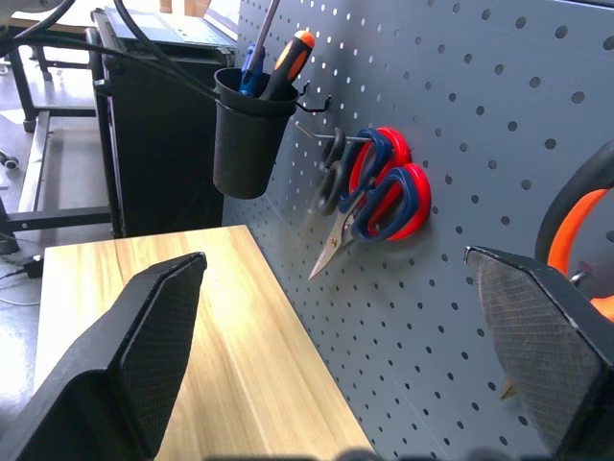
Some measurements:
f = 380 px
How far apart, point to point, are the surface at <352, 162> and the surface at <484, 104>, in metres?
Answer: About 0.116 metres.
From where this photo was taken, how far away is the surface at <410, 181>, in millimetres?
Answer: About 255 millimetres.
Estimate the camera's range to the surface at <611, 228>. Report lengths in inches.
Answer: About 6.8 inches.
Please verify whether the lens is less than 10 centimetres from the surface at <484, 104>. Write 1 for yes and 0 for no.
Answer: 0
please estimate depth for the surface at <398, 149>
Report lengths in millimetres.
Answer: About 270 millimetres.
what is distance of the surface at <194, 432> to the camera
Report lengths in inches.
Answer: About 13.9 inches.
